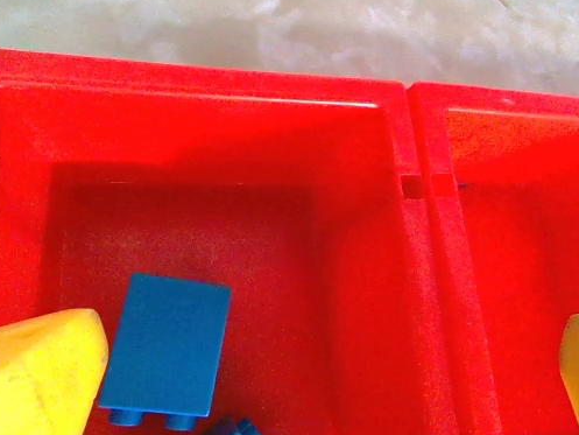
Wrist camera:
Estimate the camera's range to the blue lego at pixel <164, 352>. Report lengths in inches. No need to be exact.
5 inches.
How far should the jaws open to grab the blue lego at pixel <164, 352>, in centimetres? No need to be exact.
3 centimetres.
